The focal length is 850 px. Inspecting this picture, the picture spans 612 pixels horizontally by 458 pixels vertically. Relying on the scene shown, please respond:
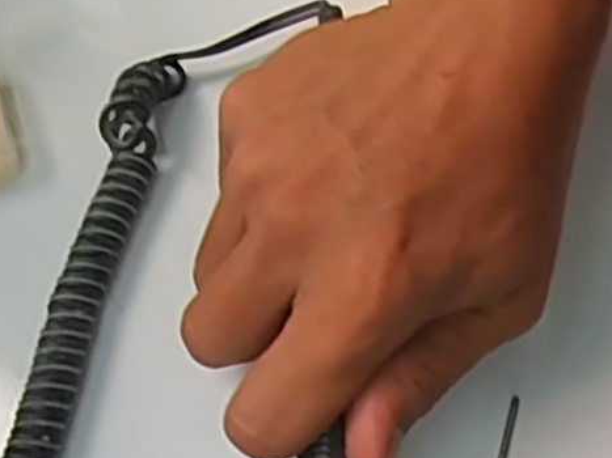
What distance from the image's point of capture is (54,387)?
0.256 metres

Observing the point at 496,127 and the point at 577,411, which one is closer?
the point at 496,127

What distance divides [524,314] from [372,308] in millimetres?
51

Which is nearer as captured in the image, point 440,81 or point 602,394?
point 440,81

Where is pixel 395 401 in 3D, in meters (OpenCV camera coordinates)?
(0.023, 0.045, 0.219)

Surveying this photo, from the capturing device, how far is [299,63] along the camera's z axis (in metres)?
0.241

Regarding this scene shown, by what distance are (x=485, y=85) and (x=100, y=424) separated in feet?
0.499

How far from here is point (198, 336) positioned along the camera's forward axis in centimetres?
24.5

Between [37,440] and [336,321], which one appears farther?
[37,440]

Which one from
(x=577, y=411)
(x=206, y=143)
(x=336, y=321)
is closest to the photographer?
(x=336, y=321)

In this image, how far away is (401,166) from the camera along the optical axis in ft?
0.704

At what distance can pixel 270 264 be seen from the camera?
219mm

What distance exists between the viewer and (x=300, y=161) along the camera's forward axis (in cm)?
21.9

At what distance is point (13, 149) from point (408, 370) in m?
0.174

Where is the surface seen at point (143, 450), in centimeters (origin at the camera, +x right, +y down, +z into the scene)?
(-4.9, 6.7, 25.6)

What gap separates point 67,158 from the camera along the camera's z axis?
0.317 m

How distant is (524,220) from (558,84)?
0.041m

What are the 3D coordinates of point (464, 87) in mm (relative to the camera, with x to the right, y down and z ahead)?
(41, -37, 223)

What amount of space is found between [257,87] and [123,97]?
71 mm

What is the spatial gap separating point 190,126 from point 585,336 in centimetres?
15.8

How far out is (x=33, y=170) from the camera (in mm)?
312

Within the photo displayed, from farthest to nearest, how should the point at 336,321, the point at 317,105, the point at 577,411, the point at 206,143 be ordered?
the point at 206,143, the point at 577,411, the point at 317,105, the point at 336,321

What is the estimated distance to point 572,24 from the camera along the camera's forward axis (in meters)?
0.238
